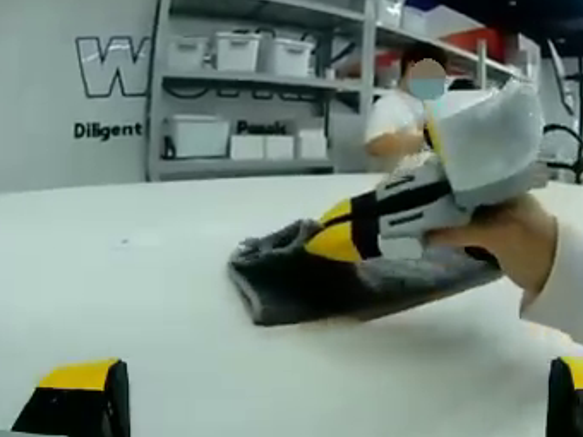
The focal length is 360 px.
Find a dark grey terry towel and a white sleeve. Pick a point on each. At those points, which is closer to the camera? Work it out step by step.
Dark grey terry towel: pixel (287, 287), depth ≈ 33.5 cm
White sleeve: pixel (390, 115), depth ≈ 162.5 cm
Comparison: 33.5 < 162.5
Closer to the camera: dark grey terry towel
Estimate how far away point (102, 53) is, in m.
2.07
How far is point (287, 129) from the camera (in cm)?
305.7
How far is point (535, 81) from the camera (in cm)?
449.6
